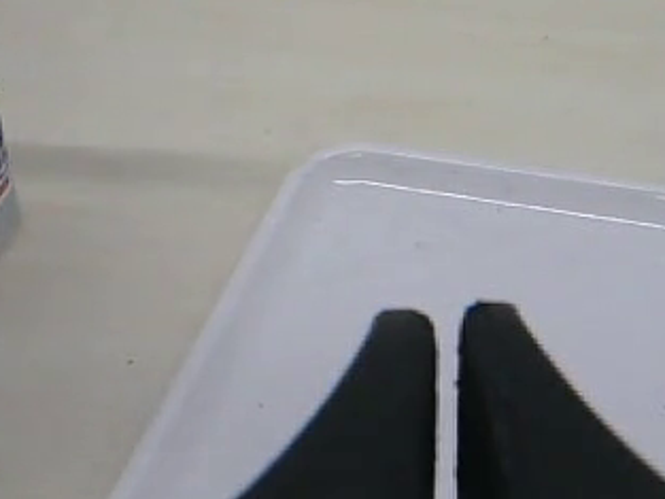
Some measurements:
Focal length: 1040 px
The point at 188,9 and the tray at pixel 583,285 are 0.30 m apart.
Measured from the camera, the point at 1,472 is 0.36 m away.
As the crow flies, the point at 1,472 to the point at 32,113 is 0.21 m.
The tray at pixel 583,285 appears at a camera distance of 0.41 m.
Along the camera's viewing axis, the point at 549,18 is 0.59 m out.
The distance between the lens and the point at 447,245 is 0.43 m.
In this image, the depth of the point at 188,9 is roughly 0.60 m.
